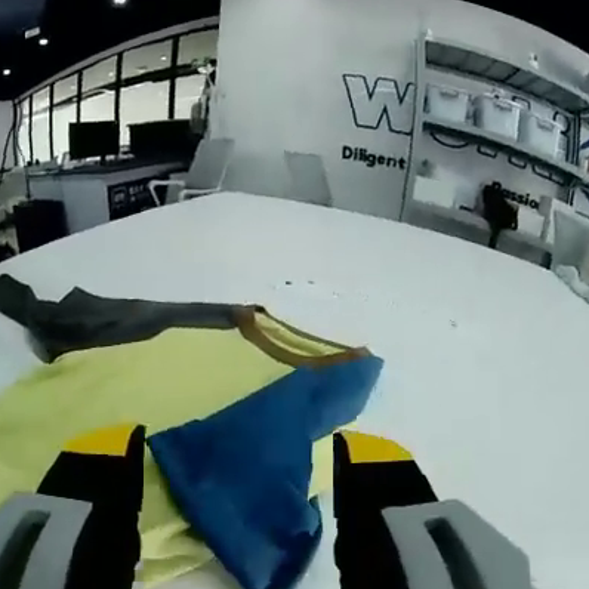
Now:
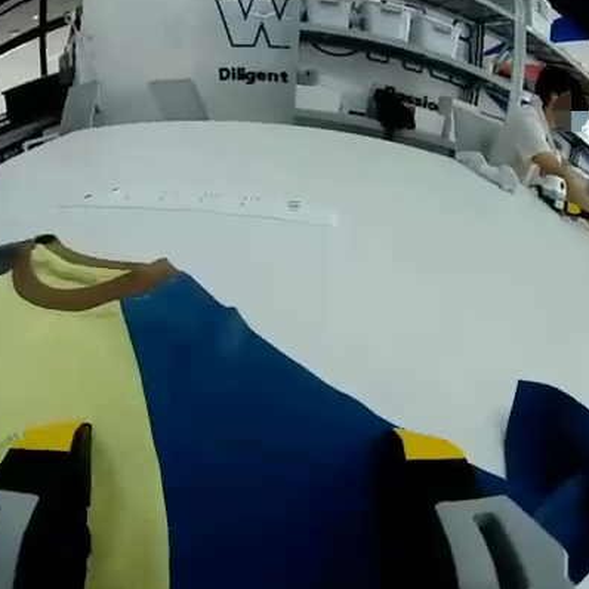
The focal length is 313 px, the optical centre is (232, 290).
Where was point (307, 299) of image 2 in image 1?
[462, 395]
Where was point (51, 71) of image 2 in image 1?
[178, 116]
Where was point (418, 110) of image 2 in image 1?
[520, 208]
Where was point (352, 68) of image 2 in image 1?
[464, 160]
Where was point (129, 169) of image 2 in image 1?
[305, 255]
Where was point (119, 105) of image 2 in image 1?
[247, 167]
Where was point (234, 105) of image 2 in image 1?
[354, 186]
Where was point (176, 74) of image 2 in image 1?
[302, 146]
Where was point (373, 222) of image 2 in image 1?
[496, 340]
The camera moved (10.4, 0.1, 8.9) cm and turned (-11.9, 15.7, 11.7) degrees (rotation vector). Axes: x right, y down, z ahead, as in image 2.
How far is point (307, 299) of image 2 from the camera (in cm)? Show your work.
Match in image 1: (462, 395)
Lens distortion: too large to triangulate
Depth ≈ 18.4 cm
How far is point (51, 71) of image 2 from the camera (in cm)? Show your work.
Match in image 1: (178, 116)
Lens distortion: too large to triangulate
Depth ≈ 233.0 cm
